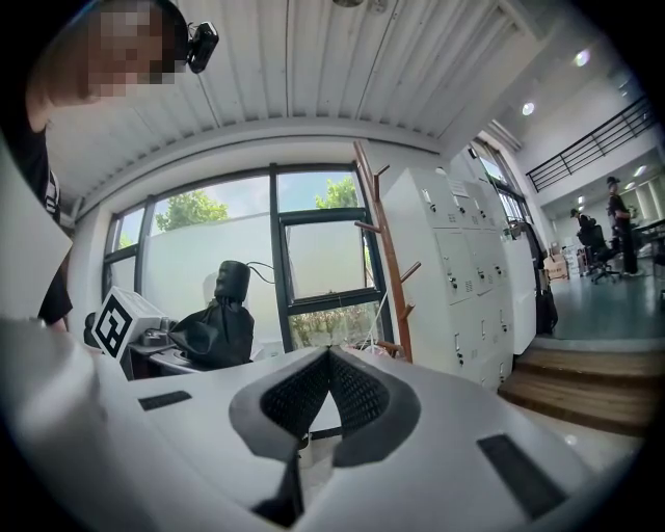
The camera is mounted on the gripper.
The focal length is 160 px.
<question>camera to the point at (259, 182) distance pls</question>
<answer>1.43 m</answer>
<question>Tell me whether the point at (272, 371) is closer to the camera than the point at (208, 164). Yes or no?</question>
<answer>yes</answer>
<question>So how far away from us is the point at (291, 171) in this picture?</question>
<answer>1.52 m</answer>
<question>what is distance between the point at (291, 171) and the point at (272, 371)</question>
<answer>1.87 m</answer>
<question>What's the depth of the point at (426, 151) in this frame?</question>
<answer>1.59 m</answer>
<question>Estimate the camera's range to the point at (395, 303).</question>
<answer>0.46 m</answer>
